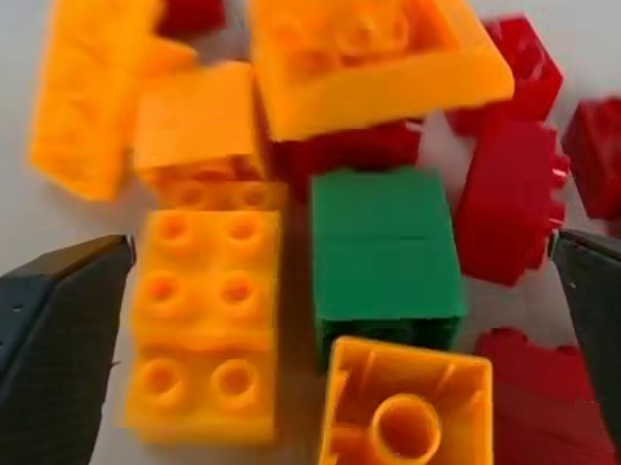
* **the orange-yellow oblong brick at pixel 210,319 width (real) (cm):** 2.9
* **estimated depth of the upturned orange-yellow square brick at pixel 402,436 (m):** 0.106
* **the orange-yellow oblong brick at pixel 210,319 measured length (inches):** 1.8
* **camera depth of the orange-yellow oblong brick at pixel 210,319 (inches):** 4.7
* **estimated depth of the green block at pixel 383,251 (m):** 0.128
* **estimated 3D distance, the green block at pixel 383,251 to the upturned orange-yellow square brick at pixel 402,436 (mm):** 38
